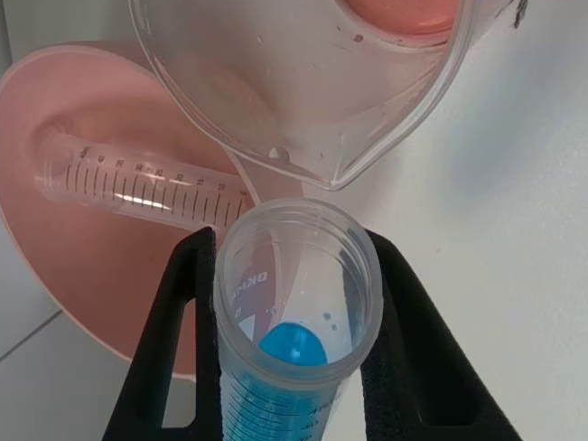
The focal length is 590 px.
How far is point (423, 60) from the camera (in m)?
0.21
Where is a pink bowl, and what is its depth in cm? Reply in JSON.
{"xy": [89, 264], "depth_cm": 30.3}
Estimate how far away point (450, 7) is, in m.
0.20
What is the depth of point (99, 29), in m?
0.29
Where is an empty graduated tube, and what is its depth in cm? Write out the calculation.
Position in the image: (142, 186)
Edge pixels: (137, 216), (151, 154)
Apparent size = √((151 - 137)² + (216 - 154)²) = 64 px
True size ≈ 2.9 cm
Depth = focal length · true size / apparent size = 590 · 2.9 / 64 = 26.7 cm
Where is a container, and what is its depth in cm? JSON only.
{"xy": [314, 65], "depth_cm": 23.4}
